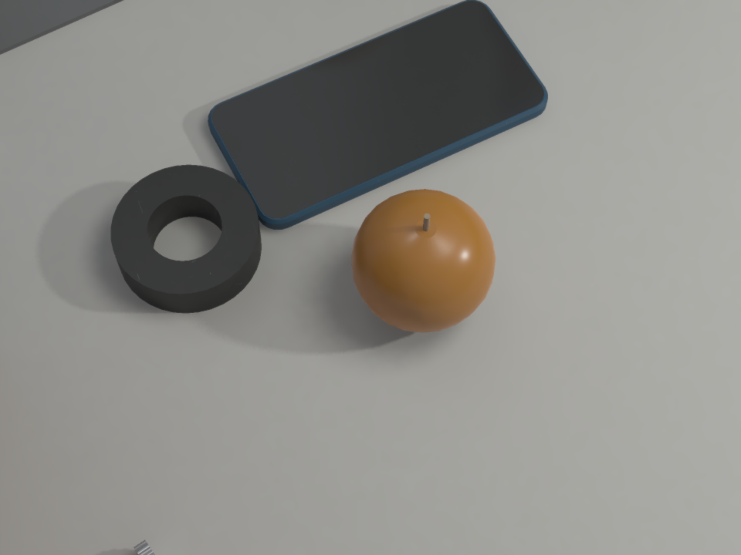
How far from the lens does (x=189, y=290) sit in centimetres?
54.7

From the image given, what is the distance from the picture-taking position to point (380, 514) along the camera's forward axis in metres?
0.524

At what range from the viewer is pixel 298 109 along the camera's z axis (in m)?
0.601

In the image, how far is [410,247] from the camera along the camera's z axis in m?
0.517

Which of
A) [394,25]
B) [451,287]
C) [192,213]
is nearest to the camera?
[451,287]

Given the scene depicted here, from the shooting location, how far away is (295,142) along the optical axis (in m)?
0.593

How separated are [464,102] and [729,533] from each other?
0.733ft

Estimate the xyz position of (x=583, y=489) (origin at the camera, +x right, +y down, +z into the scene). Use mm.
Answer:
(86, 85, 529)

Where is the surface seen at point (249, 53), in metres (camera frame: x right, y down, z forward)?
(-0.057, -0.107, 0.625)

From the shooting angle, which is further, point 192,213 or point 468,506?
point 192,213

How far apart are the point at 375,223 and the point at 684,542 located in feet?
0.577

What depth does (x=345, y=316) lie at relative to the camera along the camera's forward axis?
56.3cm

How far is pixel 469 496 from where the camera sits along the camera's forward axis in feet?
1.730

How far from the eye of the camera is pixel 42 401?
54.5cm

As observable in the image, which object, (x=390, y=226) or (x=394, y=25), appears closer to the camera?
(x=390, y=226)

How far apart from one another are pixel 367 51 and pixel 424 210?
123 mm

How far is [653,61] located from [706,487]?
0.689 ft

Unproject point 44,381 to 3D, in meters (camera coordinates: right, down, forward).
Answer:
(-0.136, 0.043, 0.549)

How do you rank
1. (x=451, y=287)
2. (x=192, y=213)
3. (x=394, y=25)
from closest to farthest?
(x=451, y=287) < (x=192, y=213) < (x=394, y=25)

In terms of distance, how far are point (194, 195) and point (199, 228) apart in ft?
0.065

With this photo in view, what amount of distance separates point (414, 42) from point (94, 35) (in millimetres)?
154

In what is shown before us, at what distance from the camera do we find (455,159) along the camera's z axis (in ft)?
1.964
